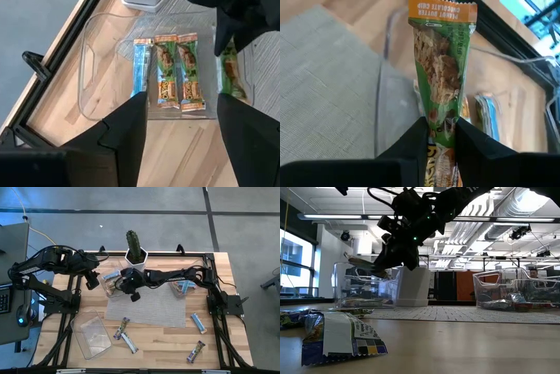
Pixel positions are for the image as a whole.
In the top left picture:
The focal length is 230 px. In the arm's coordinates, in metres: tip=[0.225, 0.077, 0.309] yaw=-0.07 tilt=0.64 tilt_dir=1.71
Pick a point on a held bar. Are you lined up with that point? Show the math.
Held bar: at (231, 74)
Going straight down, the gripper lands at: (199, 123)
Offset right in the image ~ 0.050 m
Offset up in the image ~ 0.066 m
Image right, in the arm's axes = (cos(yaw), sin(yaw)) = (cos(-0.07), sin(-0.07)) = (0.998, -0.070)
Image up, in the arm's axes = (-sin(yaw), cos(yaw)) = (0.070, 0.998)
Move = offset right * image right + offset up * image up = 0.050 * (0.998, -0.070) + 0.066 * (0.070, 0.998) = (0.055, 0.062) m
Goal = tip + move = (0.225, 0.077) + (0.055, 0.062) = (0.280, 0.139) m
Distance to move = sqrt(0.055**2 + 0.062**2) = 0.083 m
Lined up (within 0.02 m)? 0.083 >= 0.02, so no
